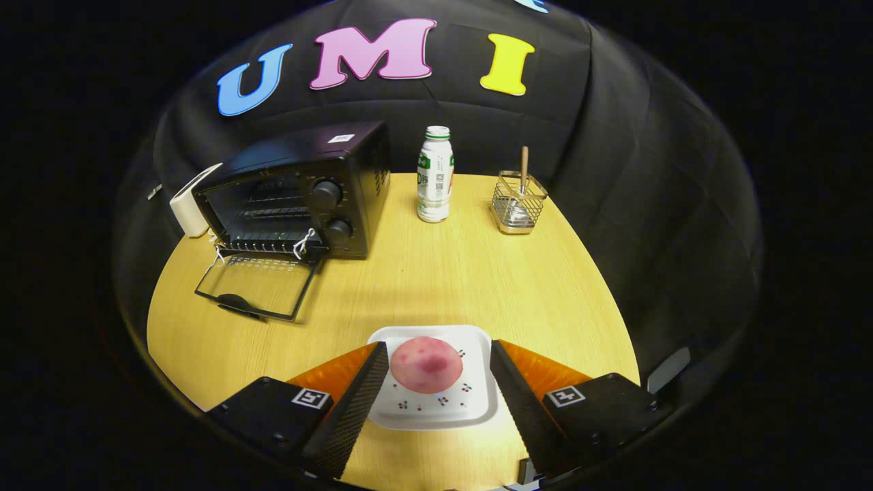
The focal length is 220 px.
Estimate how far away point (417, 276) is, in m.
0.34
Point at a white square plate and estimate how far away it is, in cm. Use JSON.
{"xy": [470, 402], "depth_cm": 20.2}
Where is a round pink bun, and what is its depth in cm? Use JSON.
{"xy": [426, 364], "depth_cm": 23.5}
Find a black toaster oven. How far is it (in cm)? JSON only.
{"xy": [301, 194], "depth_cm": 24.0}
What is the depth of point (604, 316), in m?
0.29
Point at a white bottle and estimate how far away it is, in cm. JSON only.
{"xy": [434, 175], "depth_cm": 35.8}
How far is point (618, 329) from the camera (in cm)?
27.3
